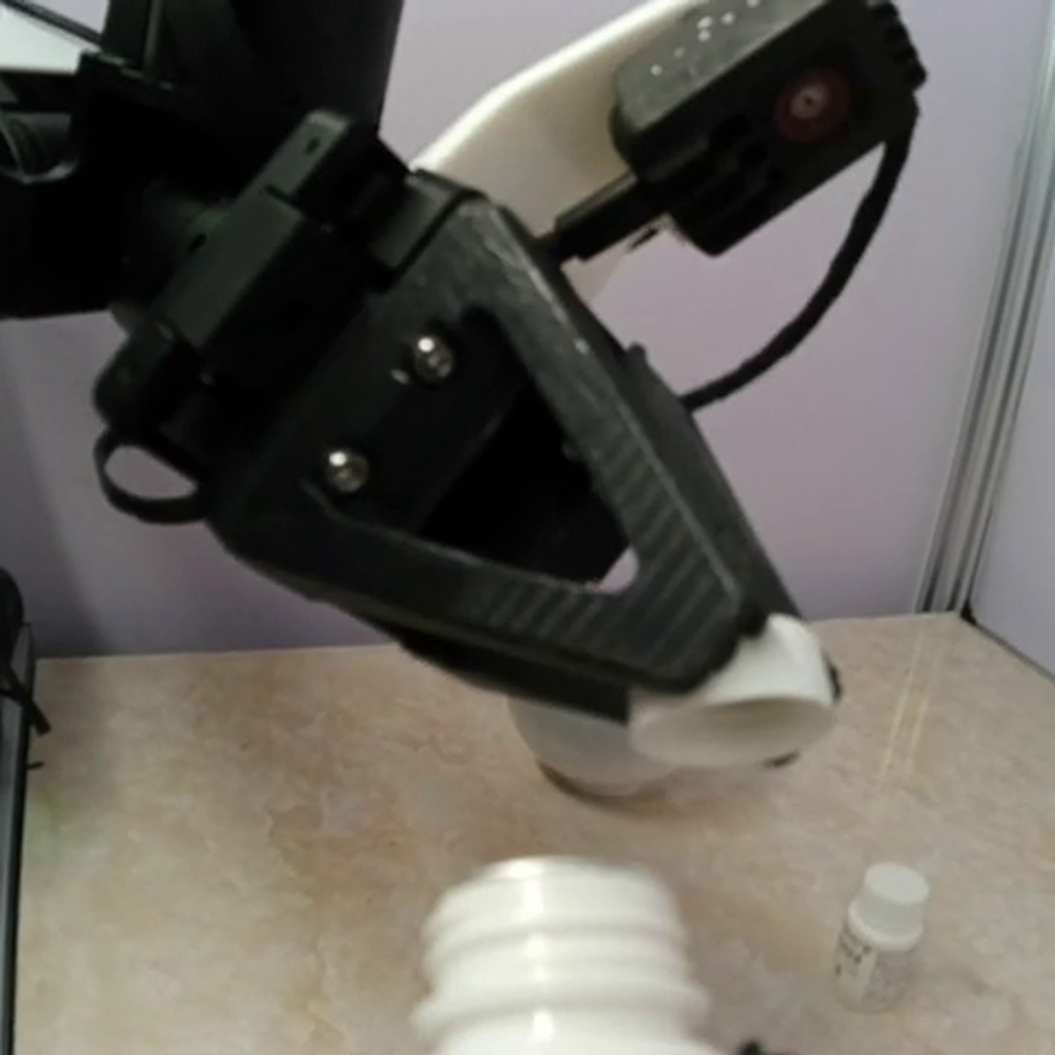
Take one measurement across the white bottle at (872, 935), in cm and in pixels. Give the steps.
True size ≈ 3.1 cm
Edges: (844, 928), (914, 947)
Size in pixels = sqrt((914 - 844)^2 + (947 - 928)^2) = 73 px
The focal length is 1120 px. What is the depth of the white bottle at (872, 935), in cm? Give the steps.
Distance from the camera = focal length * true size / size in pixels = 1120 * 3.1 / 73 = 47.6 cm
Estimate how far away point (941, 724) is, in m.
0.722
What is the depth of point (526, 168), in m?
0.198
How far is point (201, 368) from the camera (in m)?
0.169
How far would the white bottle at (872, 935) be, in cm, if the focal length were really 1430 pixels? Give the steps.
Distance from the camera = focal length * true size / size in pixels = 1430 * 3.1 / 73 = 60.7 cm
